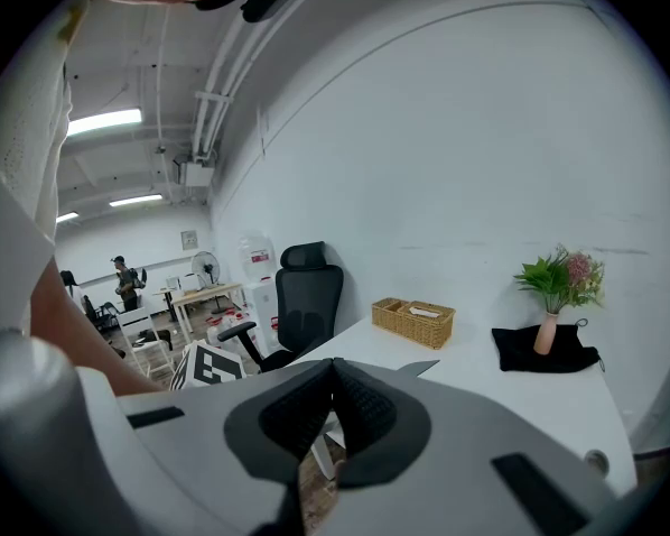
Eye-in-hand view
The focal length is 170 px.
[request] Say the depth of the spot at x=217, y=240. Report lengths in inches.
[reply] 138.3 inches.
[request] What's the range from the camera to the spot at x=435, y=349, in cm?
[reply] Roughly 44.9 centimetres.
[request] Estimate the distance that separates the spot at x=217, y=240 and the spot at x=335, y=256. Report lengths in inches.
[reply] They're about 149.3 inches apart.
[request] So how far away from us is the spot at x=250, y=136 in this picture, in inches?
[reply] Close to 61.3 inches.
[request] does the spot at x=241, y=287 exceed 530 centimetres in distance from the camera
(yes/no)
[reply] No.
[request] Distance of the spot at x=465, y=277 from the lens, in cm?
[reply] The spot at x=465, y=277 sits about 52.5 centimetres away.
